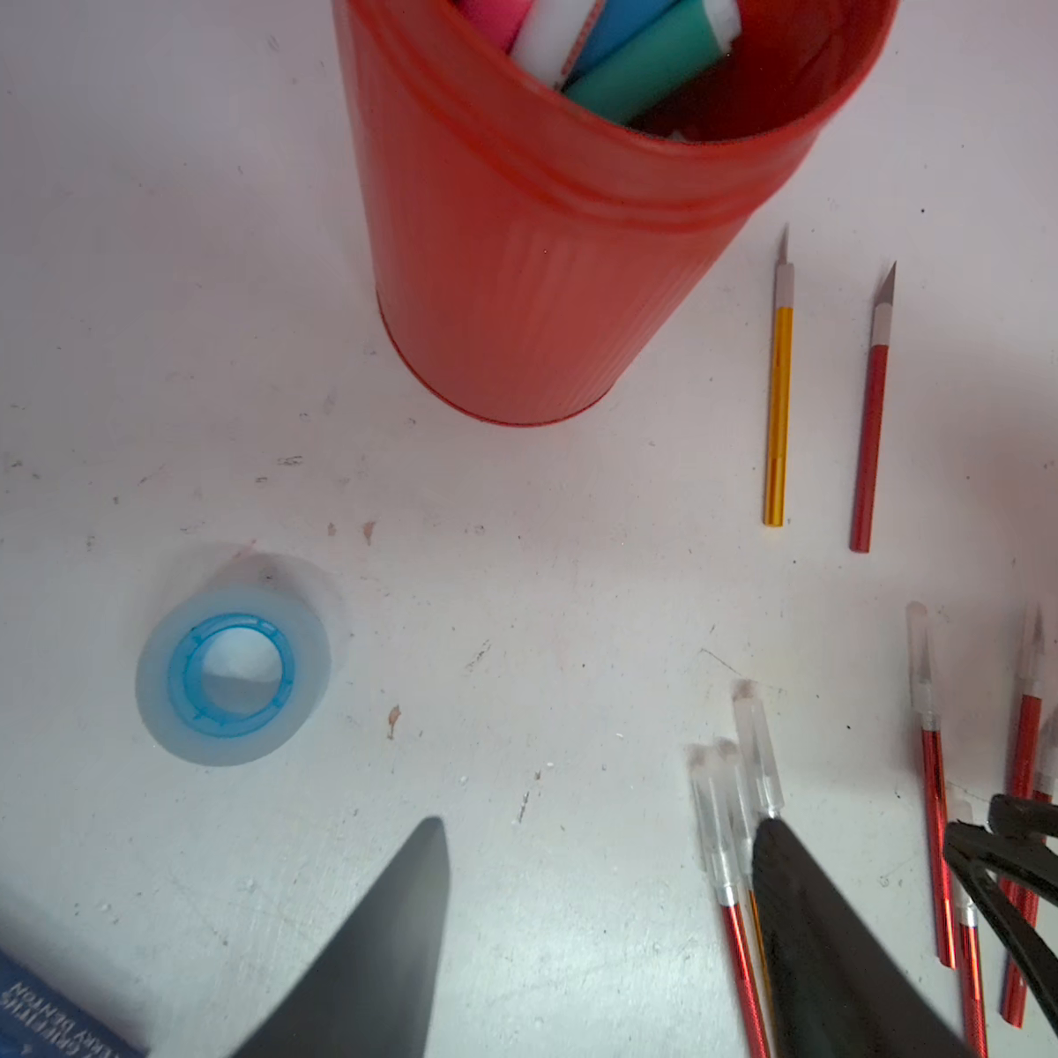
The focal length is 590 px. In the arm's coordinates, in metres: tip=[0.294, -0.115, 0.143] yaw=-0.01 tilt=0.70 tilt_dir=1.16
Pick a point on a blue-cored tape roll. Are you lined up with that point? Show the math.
Blue-cored tape roll: at (211, 721)
Going straight down, the gripper lands at: (489, 726)
Gap right in the picture ≈ -0.085 m
Gap up in the picture ≈ 0.007 m
Picture right, in the arm's axes = (cos(yaw), sin(yaw)) = (cos(-0.01), sin(-0.01)) = (1.000, -0.010)
Picture up, in the arm's axes = (-sin(yaw), cos(yaw)) = (0.010, 1.000)
Move = gap right * picture right + gap up * picture up = -0.085 * (1.000, -0.010) + 0.007 * (0.010, 1.000) = (-0.085, 0.008) m
New position = tip + move = (0.294, -0.115) + (-0.085, 0.008) = (0.209, -0.107) m
Distance to move = sqrt((-0.085)^2 + 0.008^2) = 0.085 m
Lined up (within 0.02 m)? 0.085 >= 0.02, so no
